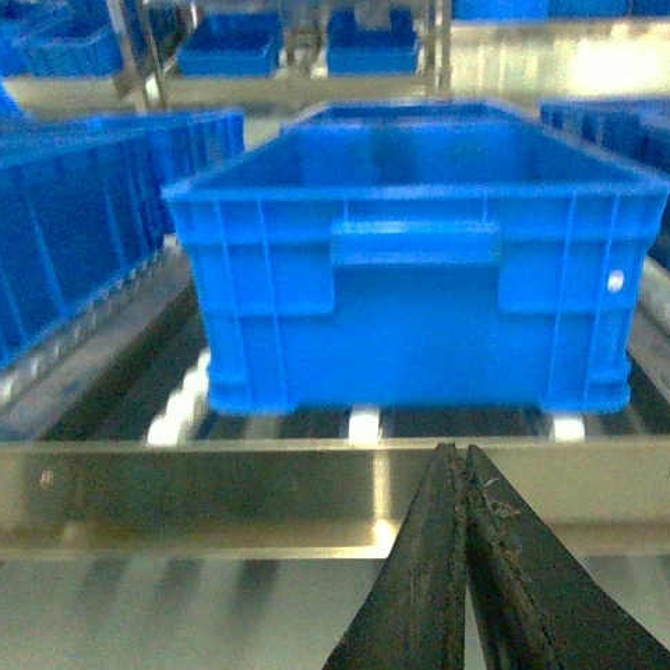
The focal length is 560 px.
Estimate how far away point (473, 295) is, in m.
0.362
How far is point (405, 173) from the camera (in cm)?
73.6
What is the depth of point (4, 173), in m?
0.479
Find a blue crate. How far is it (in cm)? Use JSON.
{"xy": [416, 264], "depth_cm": 33.5}
